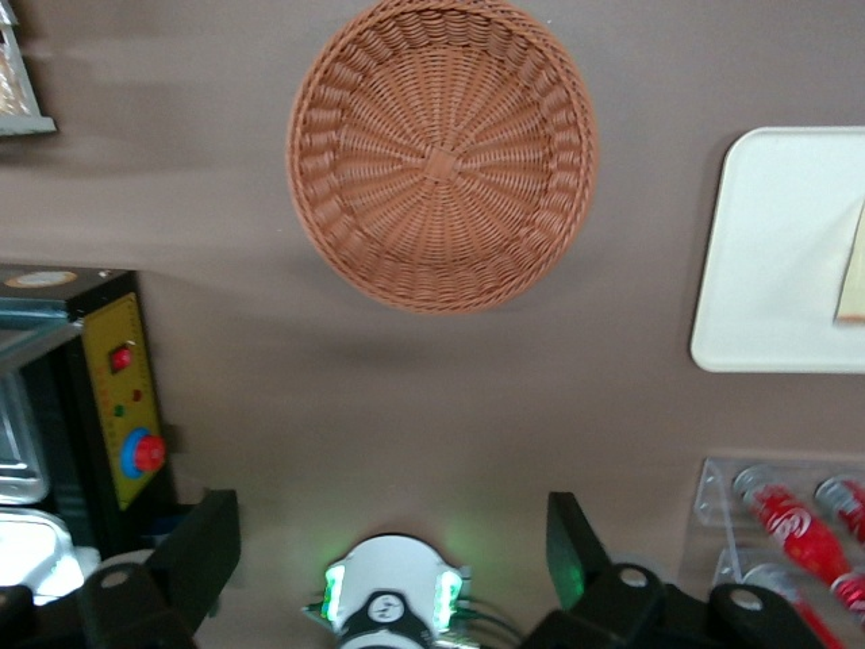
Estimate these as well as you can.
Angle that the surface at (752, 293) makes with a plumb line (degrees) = 90
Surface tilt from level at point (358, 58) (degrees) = 55
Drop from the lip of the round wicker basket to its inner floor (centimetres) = 4.7
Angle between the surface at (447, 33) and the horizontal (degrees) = 57
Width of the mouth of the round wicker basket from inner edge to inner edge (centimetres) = 27.4
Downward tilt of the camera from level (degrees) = 69
